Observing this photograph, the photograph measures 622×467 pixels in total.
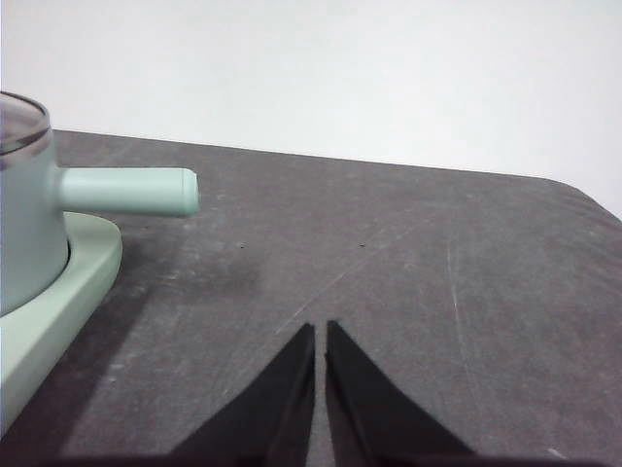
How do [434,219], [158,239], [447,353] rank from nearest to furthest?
[447,353] < [158,239] < [434,219]

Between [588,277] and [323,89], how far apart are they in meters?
0.442

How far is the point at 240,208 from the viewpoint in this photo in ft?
1.703

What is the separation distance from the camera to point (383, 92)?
683mm

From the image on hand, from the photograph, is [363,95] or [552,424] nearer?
[552,424]

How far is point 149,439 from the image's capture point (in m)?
0.246

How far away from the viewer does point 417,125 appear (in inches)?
27.79

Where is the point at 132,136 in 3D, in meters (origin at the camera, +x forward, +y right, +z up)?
(0.706, -0.298, 0.153)

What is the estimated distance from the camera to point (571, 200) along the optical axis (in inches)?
26.41

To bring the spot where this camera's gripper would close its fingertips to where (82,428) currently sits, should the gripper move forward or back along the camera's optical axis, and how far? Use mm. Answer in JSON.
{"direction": "forward", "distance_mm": 123}

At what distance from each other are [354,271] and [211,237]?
0.151 meters

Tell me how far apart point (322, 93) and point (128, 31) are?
0.968 ft

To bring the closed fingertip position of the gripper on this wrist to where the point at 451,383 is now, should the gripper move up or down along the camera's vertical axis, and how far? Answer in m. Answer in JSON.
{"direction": "down", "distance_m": 0.076}

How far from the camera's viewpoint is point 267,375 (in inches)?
3.60

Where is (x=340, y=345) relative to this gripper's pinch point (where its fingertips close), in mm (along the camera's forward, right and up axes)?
(-19, 4, 3)

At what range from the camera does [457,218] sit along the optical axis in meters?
0.562

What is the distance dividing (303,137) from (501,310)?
434 millimetres

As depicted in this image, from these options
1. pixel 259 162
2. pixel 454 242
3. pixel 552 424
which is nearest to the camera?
pixel 552 424

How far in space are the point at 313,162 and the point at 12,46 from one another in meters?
0.479

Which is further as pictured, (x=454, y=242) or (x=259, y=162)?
(x=259, y=162)

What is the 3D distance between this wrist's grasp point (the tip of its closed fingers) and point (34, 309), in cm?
20.2

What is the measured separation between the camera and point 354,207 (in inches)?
21.96

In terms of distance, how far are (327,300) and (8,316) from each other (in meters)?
0.224

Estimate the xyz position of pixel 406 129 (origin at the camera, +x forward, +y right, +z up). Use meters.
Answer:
(0.709, 0.142, 0.165)

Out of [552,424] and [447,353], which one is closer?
[552,424]

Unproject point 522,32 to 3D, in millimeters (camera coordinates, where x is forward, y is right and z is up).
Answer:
(643, 298, 291)

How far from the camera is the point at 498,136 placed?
716 mm
